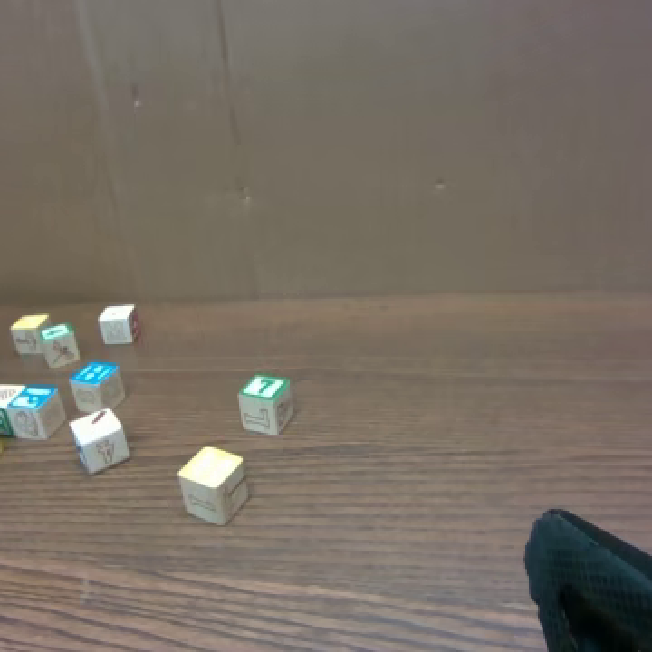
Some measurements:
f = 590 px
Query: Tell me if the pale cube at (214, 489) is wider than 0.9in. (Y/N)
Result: Y
